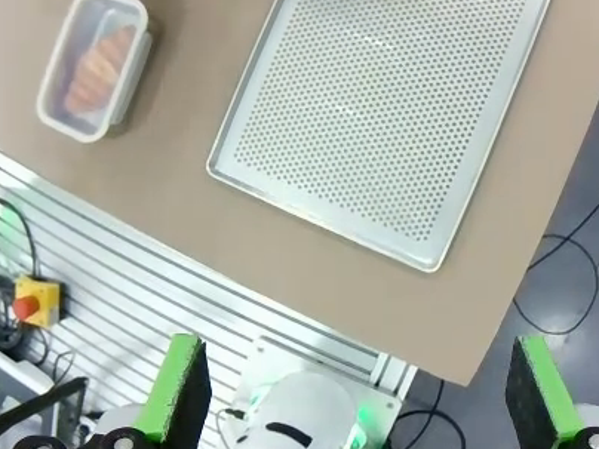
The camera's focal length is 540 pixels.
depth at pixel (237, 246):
66.7 centimeters.
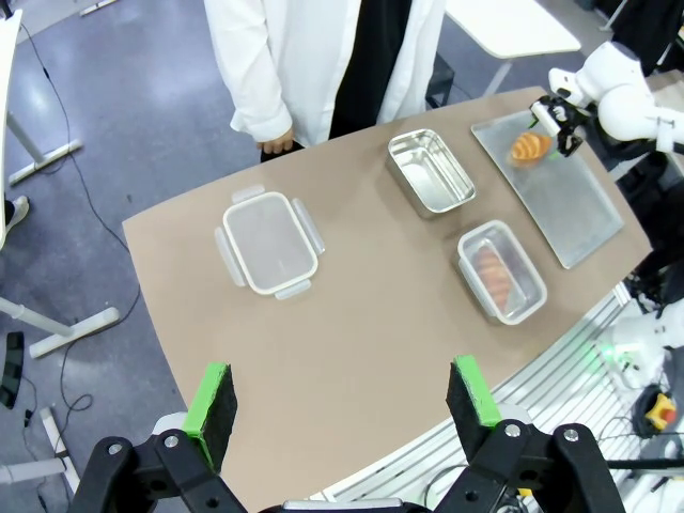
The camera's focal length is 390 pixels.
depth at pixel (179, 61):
195.1 centimeters.
